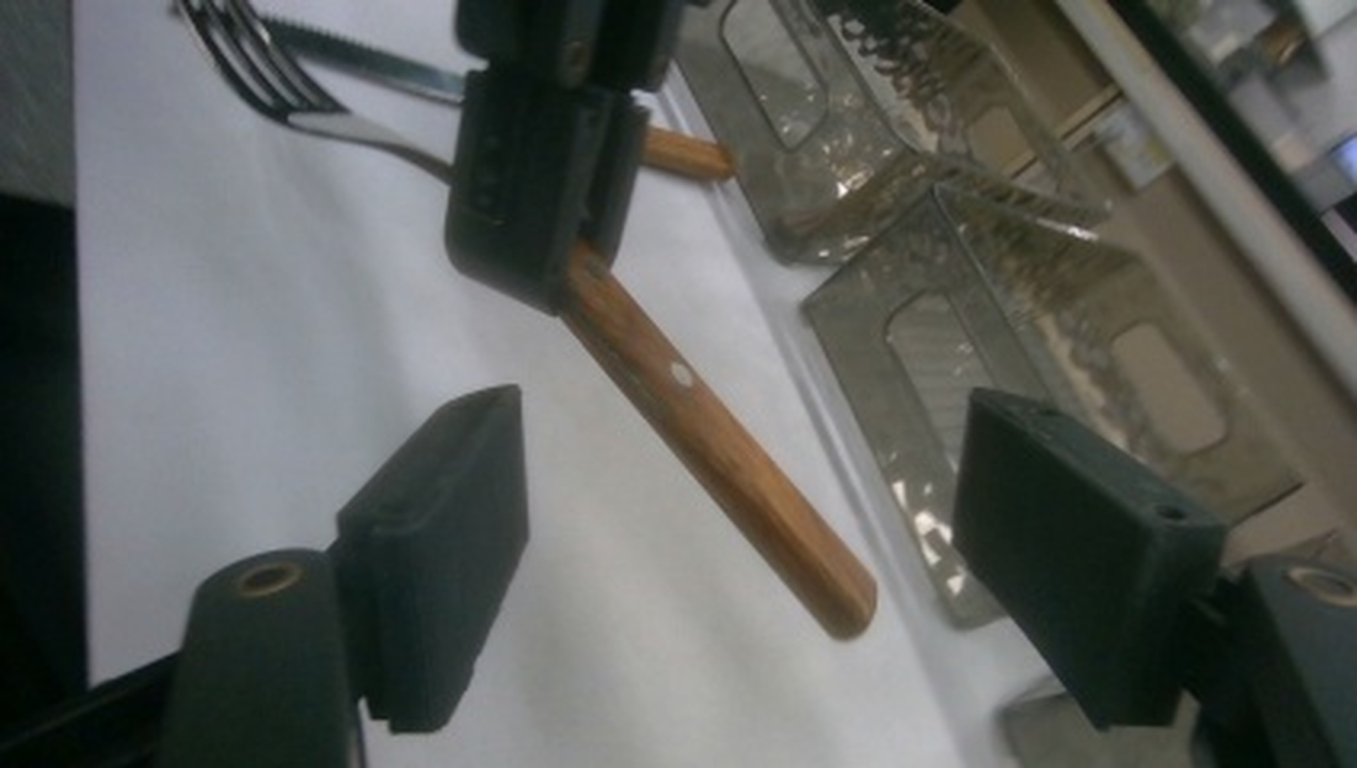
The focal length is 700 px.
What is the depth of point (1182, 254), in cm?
130.9
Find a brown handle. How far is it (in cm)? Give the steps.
Location: (718, 449)
Edges: (688, 465), (737, 423)
Apparent size = sqrt((737 - 688)^2 + (465 - 423)^2) = 65 px
True size ≈ 1.2 cm
Depth = focal length * true size / apparent size = 700 * 1.2 / 65 = 12.9 cm
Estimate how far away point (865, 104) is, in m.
0.274
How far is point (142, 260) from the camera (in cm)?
15.8
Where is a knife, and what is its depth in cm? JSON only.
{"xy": [696, 158], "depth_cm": 30.0}
